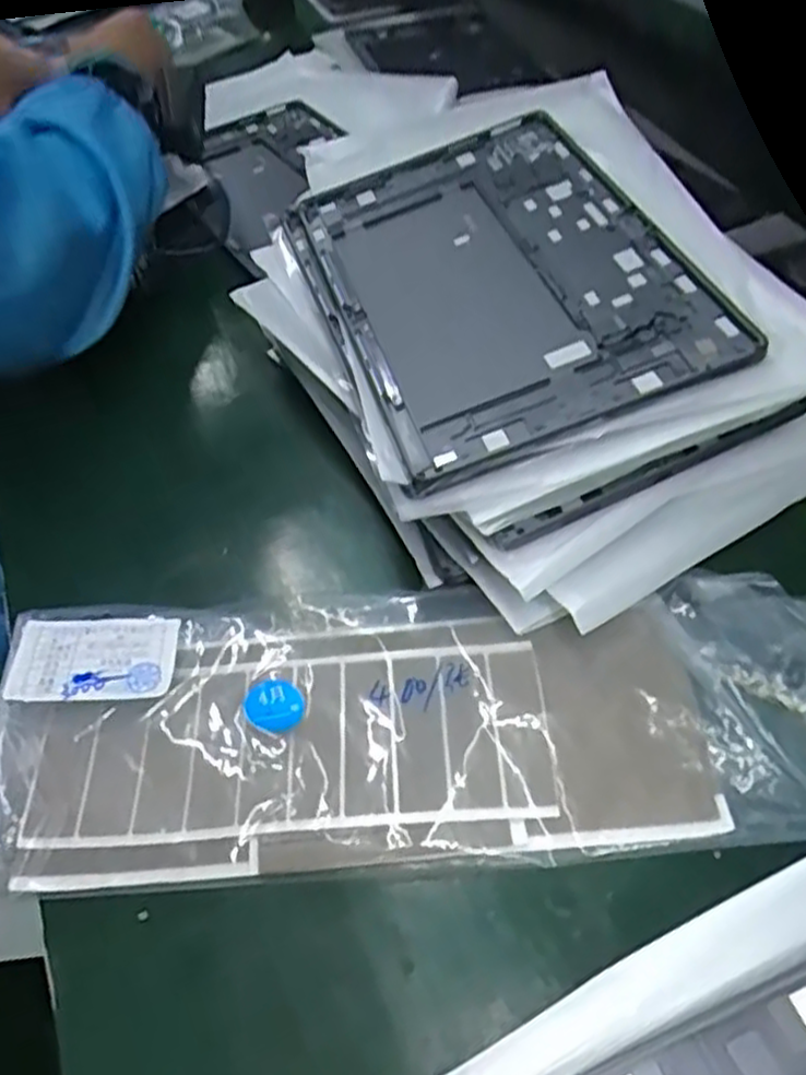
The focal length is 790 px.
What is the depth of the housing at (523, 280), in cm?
42.0
